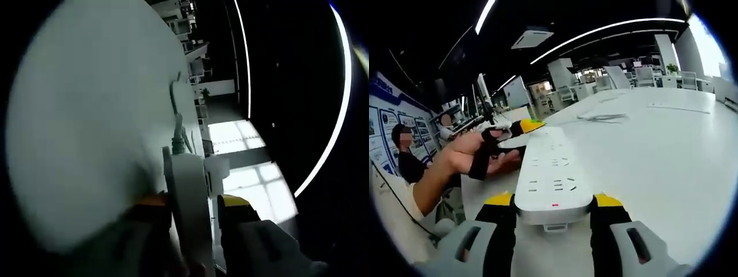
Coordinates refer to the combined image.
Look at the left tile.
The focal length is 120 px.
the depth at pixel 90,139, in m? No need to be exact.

About 0.05 meters

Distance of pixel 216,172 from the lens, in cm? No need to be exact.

About 112 centimeters

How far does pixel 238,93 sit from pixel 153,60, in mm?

About 6025 millimeters

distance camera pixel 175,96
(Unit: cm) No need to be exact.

About 29 centimeters

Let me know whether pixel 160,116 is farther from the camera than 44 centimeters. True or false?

False

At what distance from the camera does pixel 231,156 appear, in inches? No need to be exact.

About 134 inches

